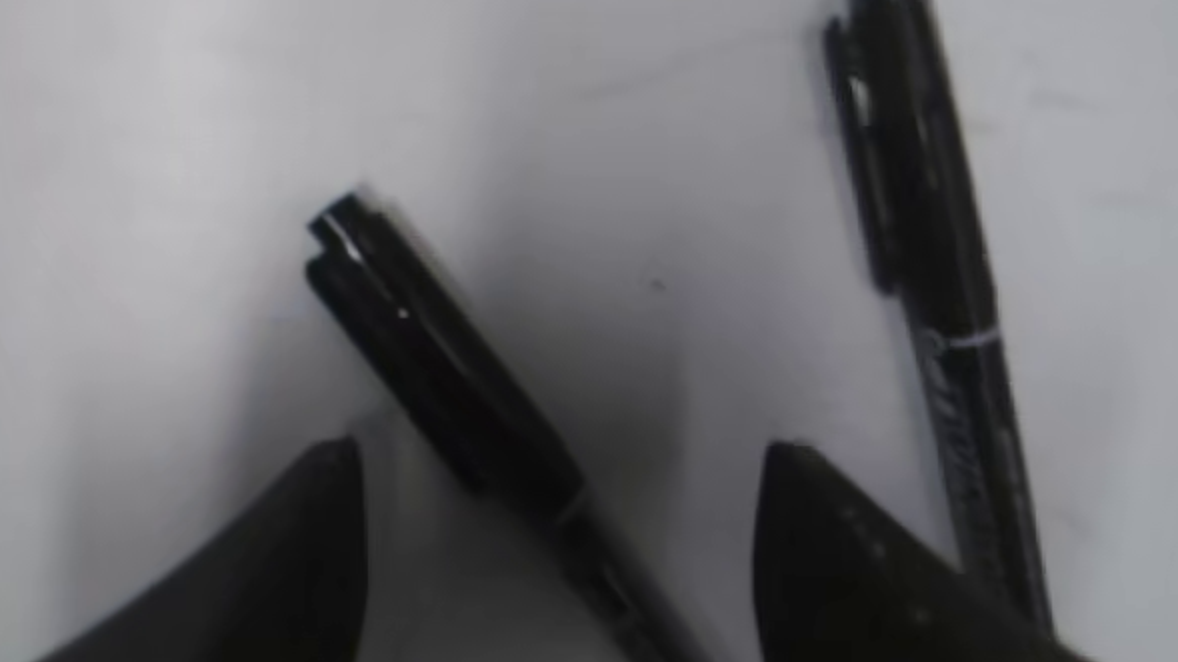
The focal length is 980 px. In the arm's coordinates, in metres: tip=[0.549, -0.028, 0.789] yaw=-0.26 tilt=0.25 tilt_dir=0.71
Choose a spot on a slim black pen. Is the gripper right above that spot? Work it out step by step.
Slim black pen: pixel (905, 145)
Going straight down, the gripper lands at: (540, 467)
Gap right in the image ≈ 0.048 m
Gap up in the image ≈ 0.044 m
Image right, in the arm's axes = (cos(yaw), sin(yaw)) = (cos(-0.26), sin(-0.26)) = (0.966, -0.257)
Image up, in the arm's axes = (-sin(yaw), cos(yaw)) = (0.257, 0.966)
Move = gap right · image right + gap up · image up = 0.048 · (0.966, -0.257) + 0.044 · (0.257, 0.966) = (0.058, 0.030) m
Target = tip + move = (0.549, -0.028) + (0.058, 0.030) = (0.607, 0.002) m
Length of the move = √(0.058² + 0.030²) = 0.065 m
Lined up (within 0.02 m)? 0.065 ≥ 0.02, so no
